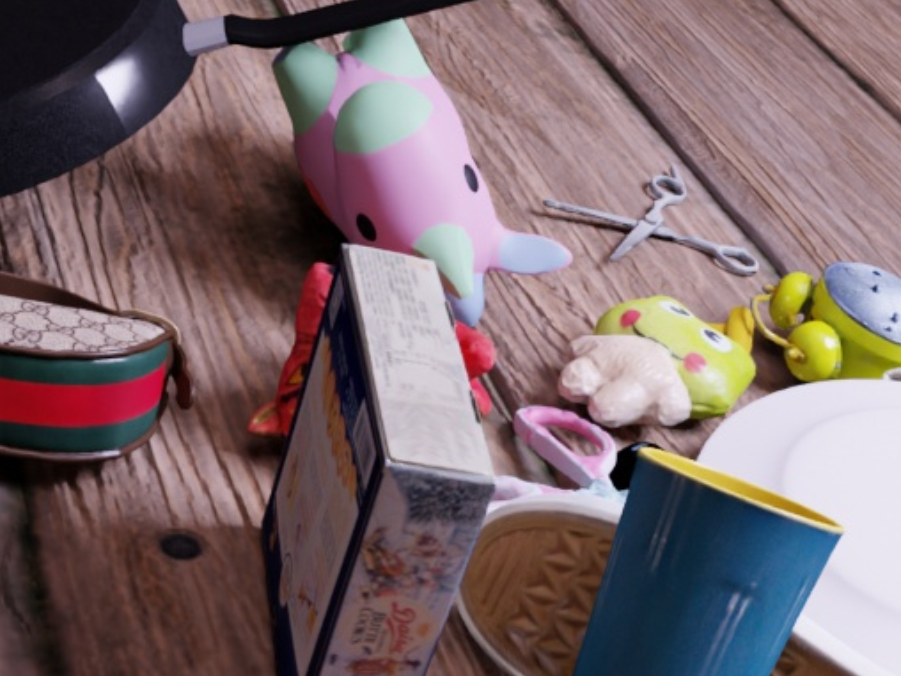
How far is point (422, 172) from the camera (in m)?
0.820
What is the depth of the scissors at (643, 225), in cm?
103.6
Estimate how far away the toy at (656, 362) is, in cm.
85.6
